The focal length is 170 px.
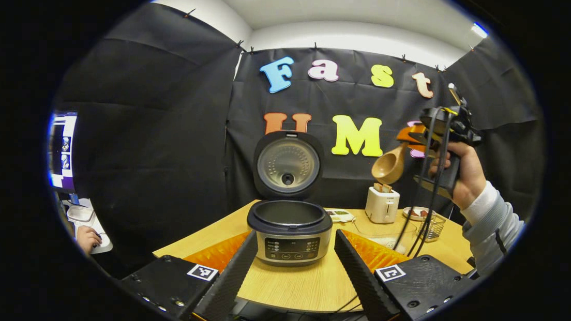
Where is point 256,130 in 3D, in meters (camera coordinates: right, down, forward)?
(-0.194, -0.230, 1.076)

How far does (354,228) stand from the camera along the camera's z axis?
1.940ft

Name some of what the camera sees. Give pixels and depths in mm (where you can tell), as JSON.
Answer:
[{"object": "white toaster", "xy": [382, 205], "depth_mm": 602}, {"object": "monitor", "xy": [61, 150]}, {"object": "wooden spoon", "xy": [388, 167]}, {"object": "rice cooker", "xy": [289, 231], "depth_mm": 321}]

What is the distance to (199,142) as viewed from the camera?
2.947 ft

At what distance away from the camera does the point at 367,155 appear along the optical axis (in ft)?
3.11

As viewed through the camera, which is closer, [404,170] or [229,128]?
[404,170]

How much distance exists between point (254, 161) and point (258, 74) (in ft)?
3.15

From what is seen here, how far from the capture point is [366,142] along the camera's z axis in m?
0.95

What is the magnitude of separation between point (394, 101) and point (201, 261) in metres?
1.28

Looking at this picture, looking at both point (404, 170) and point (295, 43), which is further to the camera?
point (295, 43)

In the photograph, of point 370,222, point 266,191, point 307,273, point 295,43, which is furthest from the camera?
point 295,43

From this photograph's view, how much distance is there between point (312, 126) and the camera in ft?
3.35

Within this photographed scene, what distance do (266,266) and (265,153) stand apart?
367mm

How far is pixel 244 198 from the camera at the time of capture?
1.09m

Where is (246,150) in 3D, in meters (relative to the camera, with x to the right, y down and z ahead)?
(-0.255, -0.073, 1.068)

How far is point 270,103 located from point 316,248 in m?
1.02

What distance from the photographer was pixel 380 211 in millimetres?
604

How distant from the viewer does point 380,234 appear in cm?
50.0
